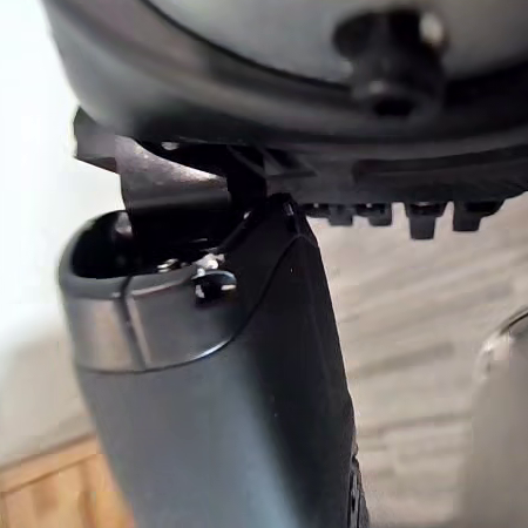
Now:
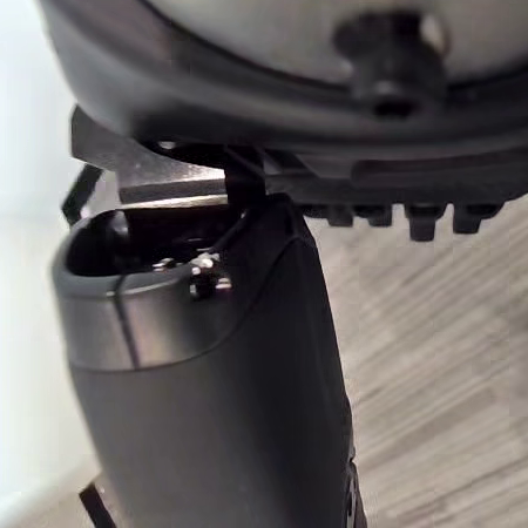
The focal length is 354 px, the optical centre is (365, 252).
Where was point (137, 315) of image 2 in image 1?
moved
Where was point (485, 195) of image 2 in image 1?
on the gripper
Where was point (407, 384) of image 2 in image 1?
[367, 303]
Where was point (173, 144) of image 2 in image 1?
on the gripper
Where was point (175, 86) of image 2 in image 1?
on the gripper
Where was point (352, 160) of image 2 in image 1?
on the gripper
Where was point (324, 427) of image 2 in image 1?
on the gripper
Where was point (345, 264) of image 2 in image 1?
hidden
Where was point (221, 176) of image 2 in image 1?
moved
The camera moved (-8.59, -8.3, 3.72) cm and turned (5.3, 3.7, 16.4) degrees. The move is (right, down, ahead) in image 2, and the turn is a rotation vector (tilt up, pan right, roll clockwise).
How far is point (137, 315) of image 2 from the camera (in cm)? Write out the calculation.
Same point in image 1: it moved, so can't triangulate
Depth: about 4.9 cm
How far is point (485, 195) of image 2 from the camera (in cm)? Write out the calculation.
Same point in image 1: it moves with the camera, so can't triangulate
Depth: about 8.3 cm
